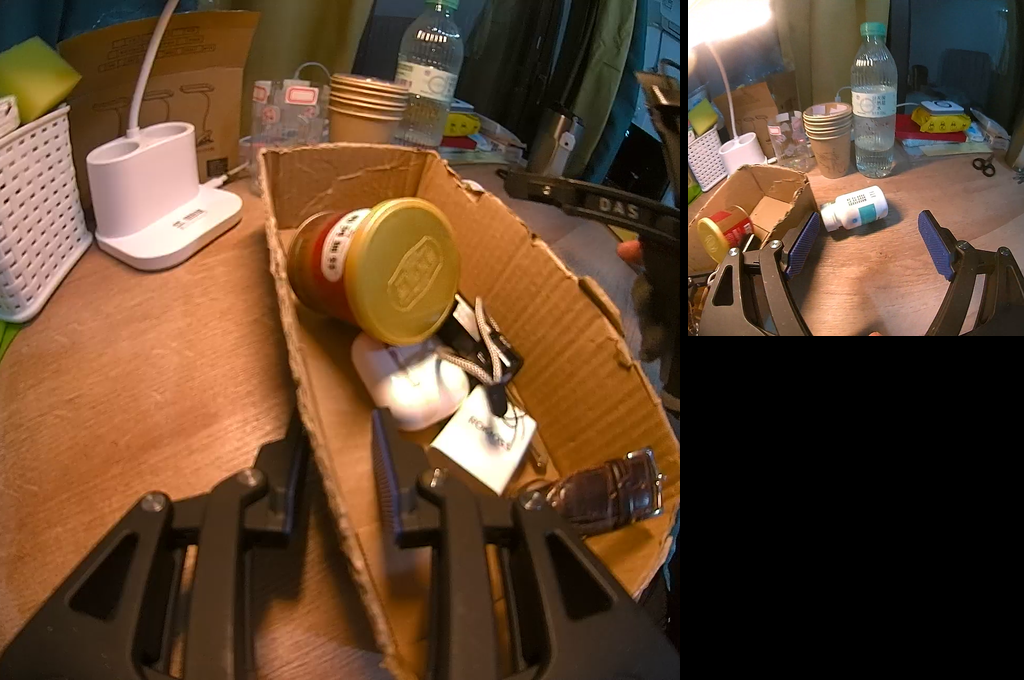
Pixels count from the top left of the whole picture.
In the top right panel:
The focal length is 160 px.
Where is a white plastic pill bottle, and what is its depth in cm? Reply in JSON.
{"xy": [857, 208], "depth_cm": 17.2}
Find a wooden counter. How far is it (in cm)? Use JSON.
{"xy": [949, 196], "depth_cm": 22.9}
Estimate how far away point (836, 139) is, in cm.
21.5
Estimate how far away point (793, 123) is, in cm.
21.3
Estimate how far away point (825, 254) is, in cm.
16.1
